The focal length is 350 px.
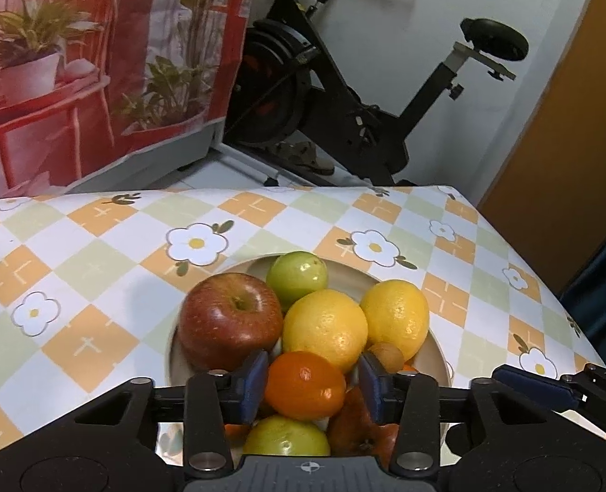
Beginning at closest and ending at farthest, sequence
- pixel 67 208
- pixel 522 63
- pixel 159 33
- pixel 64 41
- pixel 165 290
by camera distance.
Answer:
1. pixel 165 290
2. pixel 67 208
3. pixel 64 41
4. pixel 159 33
5. pixel 522 63

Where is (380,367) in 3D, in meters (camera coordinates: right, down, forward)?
(0.029, 0.045, 0.125)

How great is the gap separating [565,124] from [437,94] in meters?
0.444

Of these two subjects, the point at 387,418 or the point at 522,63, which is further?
the point at 522,63

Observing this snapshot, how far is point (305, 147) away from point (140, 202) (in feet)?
3.703

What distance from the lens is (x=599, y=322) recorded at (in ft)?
1.926

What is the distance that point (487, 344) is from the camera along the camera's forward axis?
0.297m

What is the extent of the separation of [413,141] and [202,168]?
0.826 metres

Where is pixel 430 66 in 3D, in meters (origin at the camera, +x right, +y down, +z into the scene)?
(0.462, -0.672, 1.116)

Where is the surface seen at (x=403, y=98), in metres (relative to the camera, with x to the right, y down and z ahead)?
(0.378, -0.571, 1.227)

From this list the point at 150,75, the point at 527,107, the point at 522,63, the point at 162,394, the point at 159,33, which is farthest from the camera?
the point at 527,107

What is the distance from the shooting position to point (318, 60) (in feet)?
3.462

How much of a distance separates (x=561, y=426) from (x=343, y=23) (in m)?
1.458

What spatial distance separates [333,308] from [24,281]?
25.2cm

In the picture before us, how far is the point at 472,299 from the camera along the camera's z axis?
341 millimetres

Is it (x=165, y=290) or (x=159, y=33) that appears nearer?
(x=165, y=290)

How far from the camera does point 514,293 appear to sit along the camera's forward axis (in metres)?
0.369

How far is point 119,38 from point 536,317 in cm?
95.2

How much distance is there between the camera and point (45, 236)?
0.265 meters

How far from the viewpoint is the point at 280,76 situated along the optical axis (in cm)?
110.0

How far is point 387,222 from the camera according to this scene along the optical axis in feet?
1.343

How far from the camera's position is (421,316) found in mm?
235

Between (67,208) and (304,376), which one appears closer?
(304,376)
